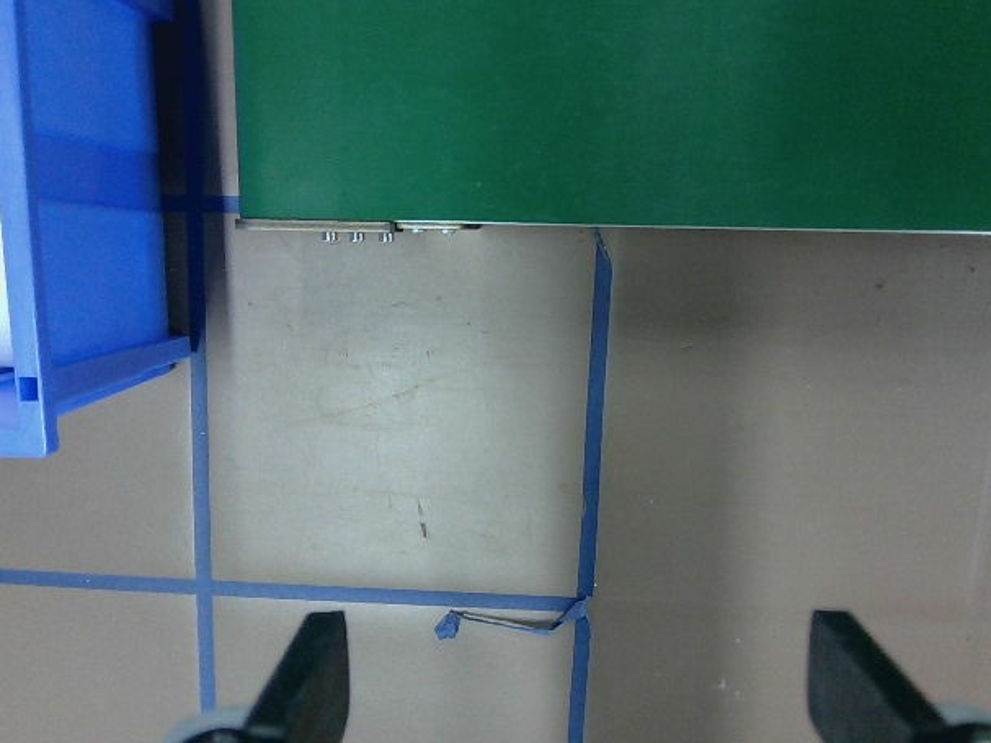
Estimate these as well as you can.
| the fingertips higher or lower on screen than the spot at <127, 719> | higher |
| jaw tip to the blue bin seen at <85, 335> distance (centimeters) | 30.9 |
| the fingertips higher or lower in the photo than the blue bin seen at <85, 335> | lower |
